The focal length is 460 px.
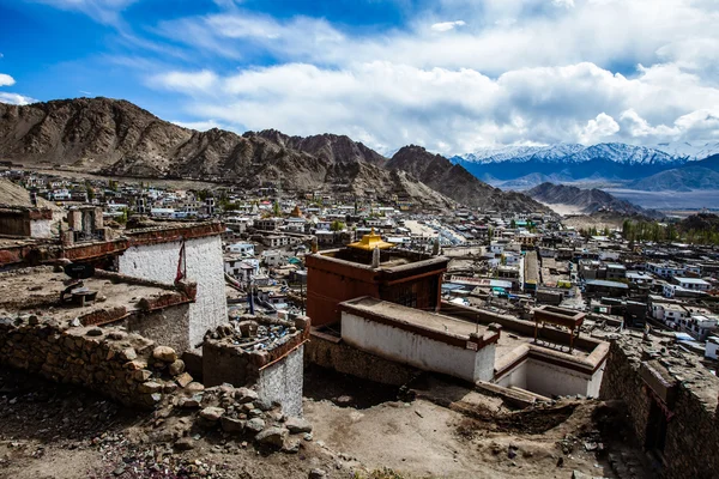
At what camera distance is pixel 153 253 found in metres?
11.8

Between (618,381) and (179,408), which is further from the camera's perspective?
(618,381)

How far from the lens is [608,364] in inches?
343

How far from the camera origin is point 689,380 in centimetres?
622

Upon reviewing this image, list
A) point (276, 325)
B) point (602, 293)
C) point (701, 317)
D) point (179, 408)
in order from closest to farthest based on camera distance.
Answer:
point (179, 408) → point (276, 325) → point (701, 317) → point (602, 293)

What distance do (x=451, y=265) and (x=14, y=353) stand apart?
219 ft

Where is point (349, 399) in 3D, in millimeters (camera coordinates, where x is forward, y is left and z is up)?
(11008, 244, -3836)

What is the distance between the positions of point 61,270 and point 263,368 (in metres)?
6.16

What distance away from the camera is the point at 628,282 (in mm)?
60906

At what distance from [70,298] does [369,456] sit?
5669mm

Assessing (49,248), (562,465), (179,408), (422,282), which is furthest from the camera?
(422,282)

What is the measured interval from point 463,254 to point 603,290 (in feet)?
85.5

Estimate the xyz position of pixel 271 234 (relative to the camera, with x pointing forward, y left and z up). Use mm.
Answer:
(78000, 14965, 916)

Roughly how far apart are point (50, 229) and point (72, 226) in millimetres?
4952

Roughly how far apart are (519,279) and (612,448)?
54386 millimetres

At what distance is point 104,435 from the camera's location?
200 inches

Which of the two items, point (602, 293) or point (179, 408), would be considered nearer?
point (179, 408)

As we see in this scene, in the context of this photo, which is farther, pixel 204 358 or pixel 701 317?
pixel 701 317

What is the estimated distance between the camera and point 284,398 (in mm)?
7238

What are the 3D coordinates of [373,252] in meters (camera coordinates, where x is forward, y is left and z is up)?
(14.77, -0.44, -0.40)

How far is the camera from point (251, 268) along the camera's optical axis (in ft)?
160

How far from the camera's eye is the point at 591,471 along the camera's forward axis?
6.41 m

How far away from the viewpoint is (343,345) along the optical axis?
12516 millimetres
